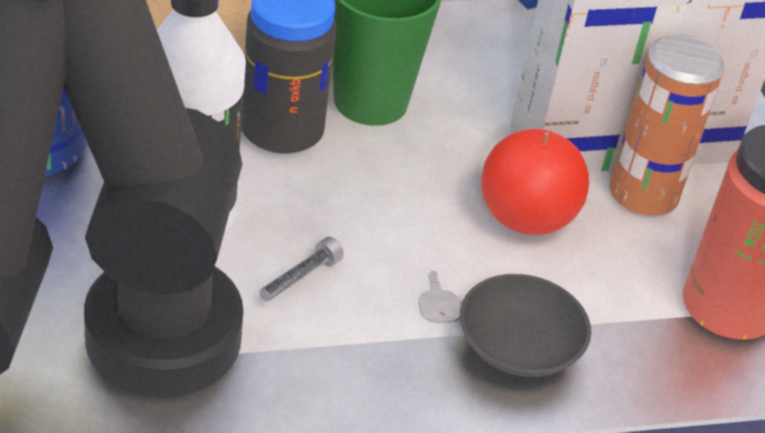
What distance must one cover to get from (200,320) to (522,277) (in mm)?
226

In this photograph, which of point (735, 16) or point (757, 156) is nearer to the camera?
point (757, 156)

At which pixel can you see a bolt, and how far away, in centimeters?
(322, 255), 103.4 centimeters

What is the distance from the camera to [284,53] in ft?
3.451

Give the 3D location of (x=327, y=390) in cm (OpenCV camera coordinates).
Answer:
(-3.5, 11.1, 96.7)

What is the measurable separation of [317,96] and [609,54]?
209mm

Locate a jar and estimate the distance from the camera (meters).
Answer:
(288, 73), 1.064 meters

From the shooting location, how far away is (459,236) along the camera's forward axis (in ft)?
3.549

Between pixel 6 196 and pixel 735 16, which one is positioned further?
pixel 735 16

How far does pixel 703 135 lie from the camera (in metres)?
1.147

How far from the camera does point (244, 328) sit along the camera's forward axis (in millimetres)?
996

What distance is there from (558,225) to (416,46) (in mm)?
169

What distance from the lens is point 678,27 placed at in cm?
106.3

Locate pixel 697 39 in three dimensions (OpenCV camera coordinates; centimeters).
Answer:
(22.0, -12.3, 105.7)

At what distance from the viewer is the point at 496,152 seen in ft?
3.492

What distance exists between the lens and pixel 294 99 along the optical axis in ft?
3.547

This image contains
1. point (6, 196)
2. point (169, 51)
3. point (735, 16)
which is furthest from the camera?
point (735, 16)

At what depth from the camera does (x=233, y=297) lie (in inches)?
38.11

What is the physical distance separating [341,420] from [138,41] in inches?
11.27
